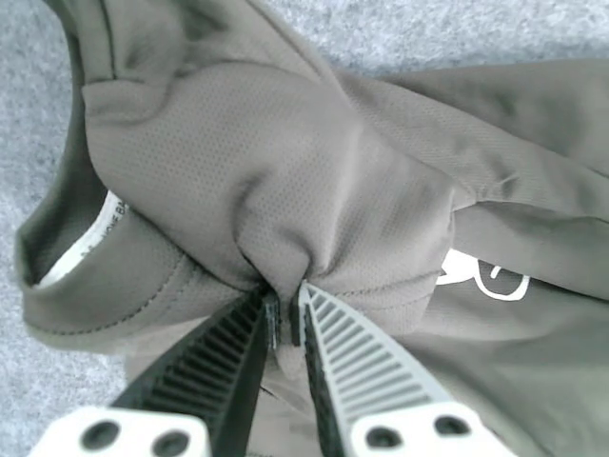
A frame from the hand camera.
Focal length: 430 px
Which object lies further away from the lens, the spot at (520, 389) or the spot at (179, 380)?
A) the spot at (520, 389) B) the spot at (179, 380)

A

So how far away from us is the spot at (539, 162) in this picture?
A) 110 mm B) 157 mm

B

Does the spot at (77, 358) fall at a range of less than 500 mm from the camera?
A) Yes B) No

A

what depth is the spot at (441, 351) at
A) 85 mm B) 40 mm C) 178 mm

C

Depth reading at the spot at (419, 117)?
A) 71 mm B) 33 mm C) 155 mm

C

Find the distance between the spot at (120, 362) and the camera.
A) 899 mm B) 425 mm C) 201 mm D) 95 mm

C

